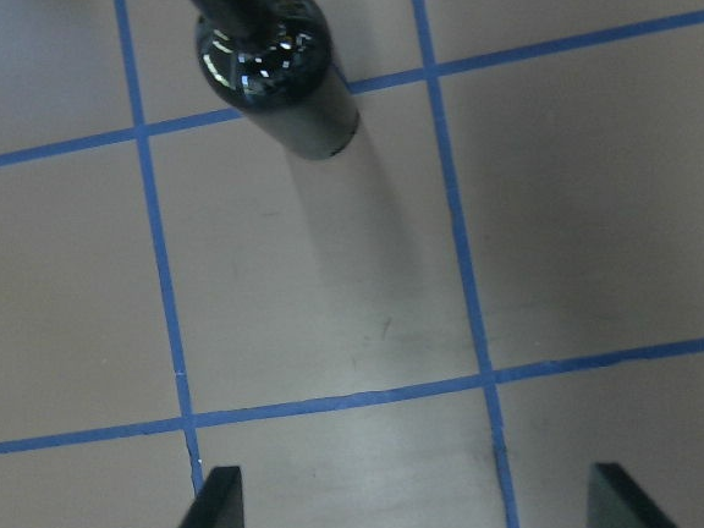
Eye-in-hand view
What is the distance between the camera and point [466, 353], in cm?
43.4
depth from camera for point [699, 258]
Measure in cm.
41.3
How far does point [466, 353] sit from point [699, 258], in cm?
18.7
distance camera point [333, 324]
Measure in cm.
44.7
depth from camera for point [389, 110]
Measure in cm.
44.4
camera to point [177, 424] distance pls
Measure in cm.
46.3
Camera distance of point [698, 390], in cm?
41.2
